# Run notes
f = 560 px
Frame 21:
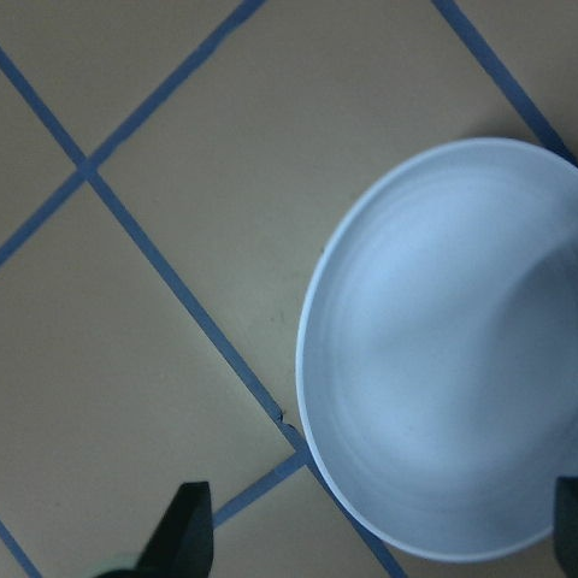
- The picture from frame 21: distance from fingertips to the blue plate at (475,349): 17.2 centimeters
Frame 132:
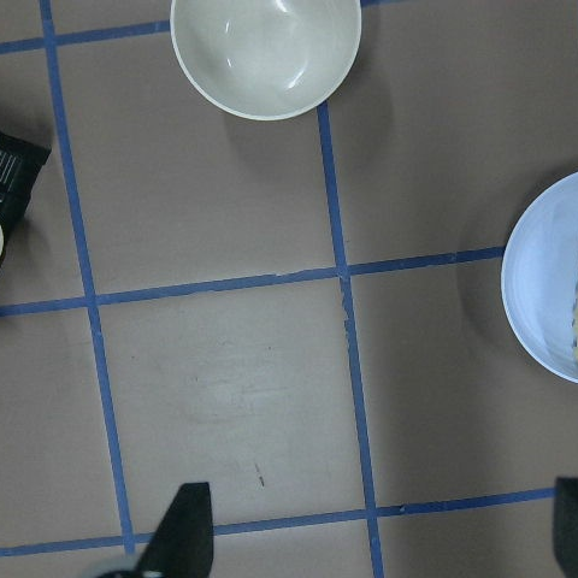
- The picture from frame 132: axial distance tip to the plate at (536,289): 36.8 centimeters
